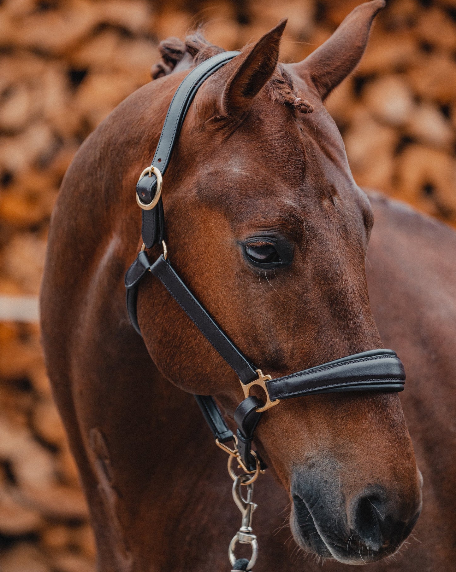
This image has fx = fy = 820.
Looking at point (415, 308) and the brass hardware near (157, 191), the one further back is point (415, 308).
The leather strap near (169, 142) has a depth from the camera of 102.3 cm.
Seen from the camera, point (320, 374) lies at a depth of 93.4 cm.
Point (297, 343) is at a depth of 95.6 cm.
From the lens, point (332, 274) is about 94.8 cm away.
